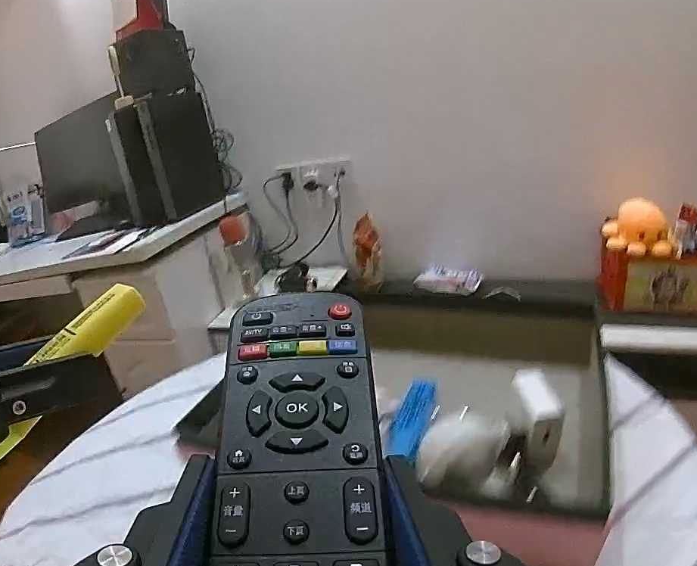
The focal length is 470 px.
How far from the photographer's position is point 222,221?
125.4 cm

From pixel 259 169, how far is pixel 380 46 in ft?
1.816

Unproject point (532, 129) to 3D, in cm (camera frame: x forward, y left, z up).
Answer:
(117.4, -51.0, 43.4)

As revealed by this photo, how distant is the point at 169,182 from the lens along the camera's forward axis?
120.7 cm

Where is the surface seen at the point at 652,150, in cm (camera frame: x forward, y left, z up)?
(107.4, -85.6, 39.9)

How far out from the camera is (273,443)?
110 mm

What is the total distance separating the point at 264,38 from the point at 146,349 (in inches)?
38.82

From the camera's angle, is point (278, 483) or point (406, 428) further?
point (406, 428)

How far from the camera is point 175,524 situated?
0.078 meters

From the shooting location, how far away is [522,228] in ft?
4.237

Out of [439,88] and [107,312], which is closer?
[107,312]

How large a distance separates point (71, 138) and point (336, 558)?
1774 mm

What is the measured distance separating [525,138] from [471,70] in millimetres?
235

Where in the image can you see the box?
[598,439]

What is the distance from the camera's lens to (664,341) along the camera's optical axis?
922 mm

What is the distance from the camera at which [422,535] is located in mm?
78

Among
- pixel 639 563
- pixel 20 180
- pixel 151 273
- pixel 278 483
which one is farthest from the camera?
pixel 20 180

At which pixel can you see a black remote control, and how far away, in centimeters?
(295, 513), 9.6 centimeters

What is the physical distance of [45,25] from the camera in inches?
56.52
